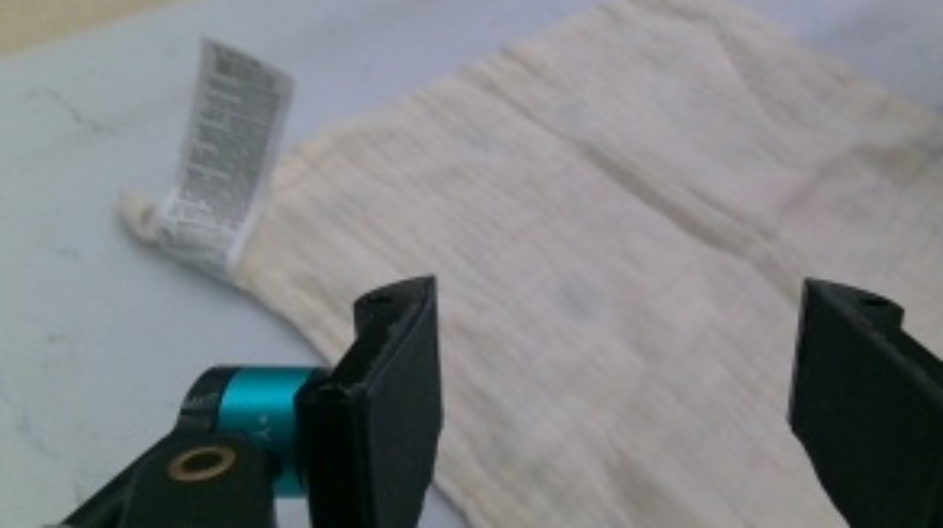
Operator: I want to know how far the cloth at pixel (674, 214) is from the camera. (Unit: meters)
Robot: Approx. 0.279 m.
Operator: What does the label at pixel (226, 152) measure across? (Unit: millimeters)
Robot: Approx. 28 mm.
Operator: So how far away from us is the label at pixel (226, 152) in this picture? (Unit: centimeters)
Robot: Approx. 23.6 cm.
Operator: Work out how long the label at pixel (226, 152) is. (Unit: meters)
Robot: Approx. 0.071 m.
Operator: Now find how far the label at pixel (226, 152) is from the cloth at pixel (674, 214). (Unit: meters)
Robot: Approx. 0.165 m.
